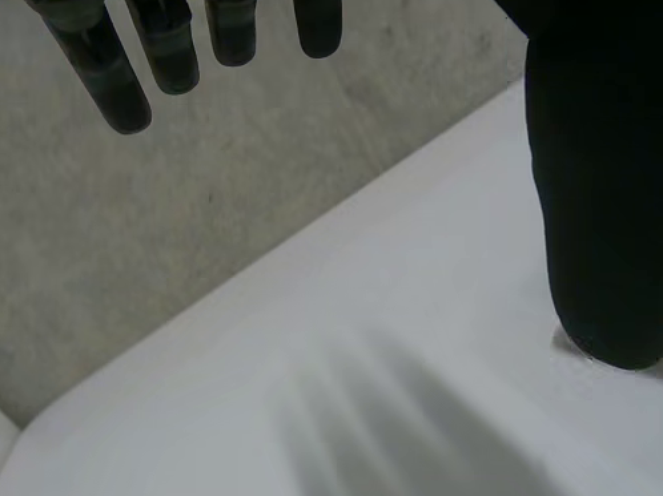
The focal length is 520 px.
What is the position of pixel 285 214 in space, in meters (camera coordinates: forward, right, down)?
(0.686, -0.060, -0.043)

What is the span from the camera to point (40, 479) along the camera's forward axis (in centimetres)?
47.5

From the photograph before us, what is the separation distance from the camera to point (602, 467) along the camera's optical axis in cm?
19.0

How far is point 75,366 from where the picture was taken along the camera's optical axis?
65.6 centimetres

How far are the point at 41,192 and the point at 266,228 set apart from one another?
0.265m

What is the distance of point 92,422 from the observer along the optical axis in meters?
0.521

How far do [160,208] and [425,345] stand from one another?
0.435 meters

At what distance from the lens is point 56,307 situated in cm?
63.5

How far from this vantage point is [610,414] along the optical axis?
0.207 metres

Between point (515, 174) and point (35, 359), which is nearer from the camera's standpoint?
point (515, 174)

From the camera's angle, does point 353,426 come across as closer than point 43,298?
Yes

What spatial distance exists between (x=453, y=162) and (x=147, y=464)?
16.45 inches

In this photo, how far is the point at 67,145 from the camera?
0.600 metres

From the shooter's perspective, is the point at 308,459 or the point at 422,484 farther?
the point at 308,459

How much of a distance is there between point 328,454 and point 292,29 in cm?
52.0

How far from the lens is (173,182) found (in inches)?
25.21

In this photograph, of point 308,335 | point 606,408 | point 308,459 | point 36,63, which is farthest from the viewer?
point 36,63

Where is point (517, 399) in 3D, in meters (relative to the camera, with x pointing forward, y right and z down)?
(0.241, 0.087, 0.071)

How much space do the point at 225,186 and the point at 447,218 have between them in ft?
1.032

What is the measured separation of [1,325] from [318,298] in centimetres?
41.6

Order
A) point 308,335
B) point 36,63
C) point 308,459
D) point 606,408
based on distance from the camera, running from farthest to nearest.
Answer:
1. point 36,63
2. point 308,335
3. point 308,459
4. point 606,408

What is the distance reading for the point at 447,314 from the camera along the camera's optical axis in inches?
12.92

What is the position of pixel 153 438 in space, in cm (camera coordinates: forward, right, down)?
(41.6, -14.2, 15.3)
